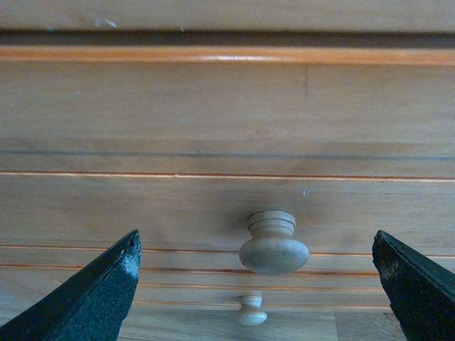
what depth is the knob at 273,244 at
(a) 0.06 m
(b) 0.10 m
=> b
